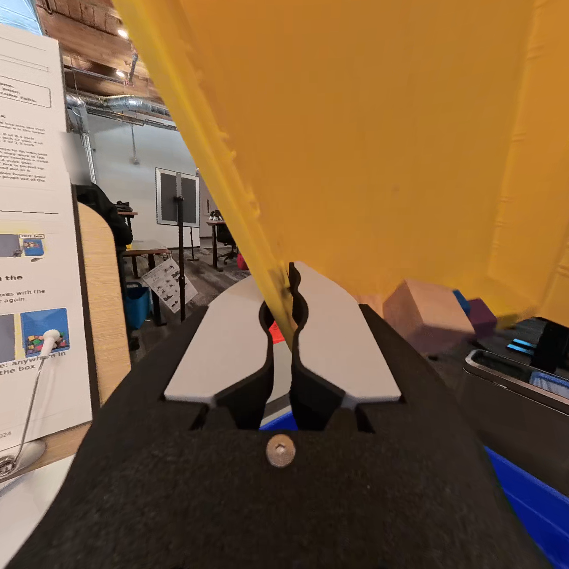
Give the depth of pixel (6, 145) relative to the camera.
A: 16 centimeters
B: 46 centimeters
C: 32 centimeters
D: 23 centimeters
D
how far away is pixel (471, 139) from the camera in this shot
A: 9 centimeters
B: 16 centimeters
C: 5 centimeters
B
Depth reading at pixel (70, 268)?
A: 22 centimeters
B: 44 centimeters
A
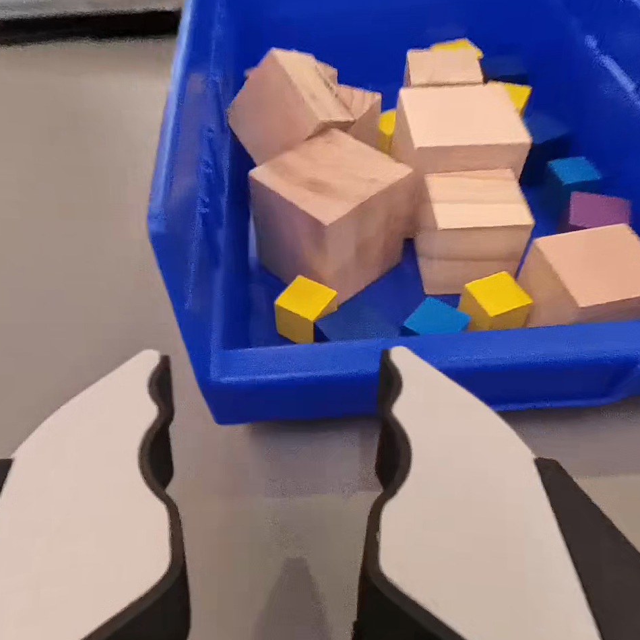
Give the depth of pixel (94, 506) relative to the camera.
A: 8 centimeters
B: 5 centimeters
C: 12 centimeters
A
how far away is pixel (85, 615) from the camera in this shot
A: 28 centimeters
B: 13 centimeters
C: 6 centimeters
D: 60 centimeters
C
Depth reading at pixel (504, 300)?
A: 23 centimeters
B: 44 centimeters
A
